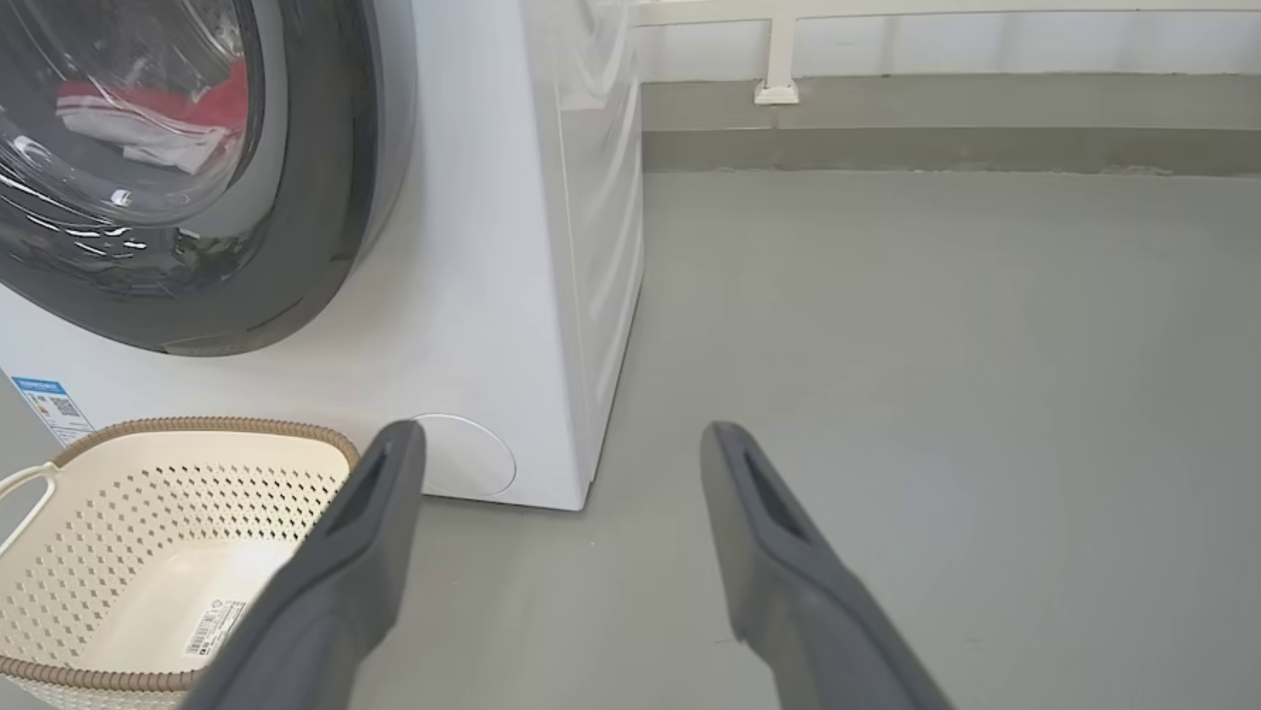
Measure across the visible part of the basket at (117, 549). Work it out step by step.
True size ~ 22.6 cm
Opposite edges: (17, 682), (217, 419)
Size in the image = sqrt((217 - 17)**2 + (682 - 419)**2) = 330 px
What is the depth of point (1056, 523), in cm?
53.0
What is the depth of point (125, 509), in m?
0.59
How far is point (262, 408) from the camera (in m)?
0.59
